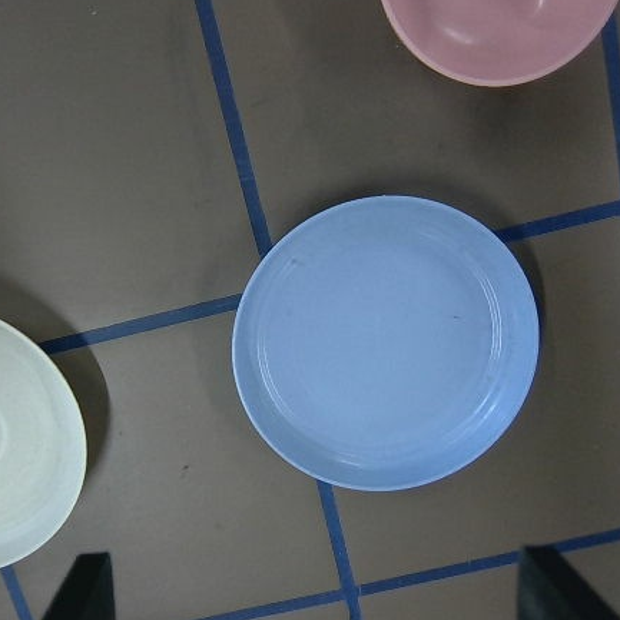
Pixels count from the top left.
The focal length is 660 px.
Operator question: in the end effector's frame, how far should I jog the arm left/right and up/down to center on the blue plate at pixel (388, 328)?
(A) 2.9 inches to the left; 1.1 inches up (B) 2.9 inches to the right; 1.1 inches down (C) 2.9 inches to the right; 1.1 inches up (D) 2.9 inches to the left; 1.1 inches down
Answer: C
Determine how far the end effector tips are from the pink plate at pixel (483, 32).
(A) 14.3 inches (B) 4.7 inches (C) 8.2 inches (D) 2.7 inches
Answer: A
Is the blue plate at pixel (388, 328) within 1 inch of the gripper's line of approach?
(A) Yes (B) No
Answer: B
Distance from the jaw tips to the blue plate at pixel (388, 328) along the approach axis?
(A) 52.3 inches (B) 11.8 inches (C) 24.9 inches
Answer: B
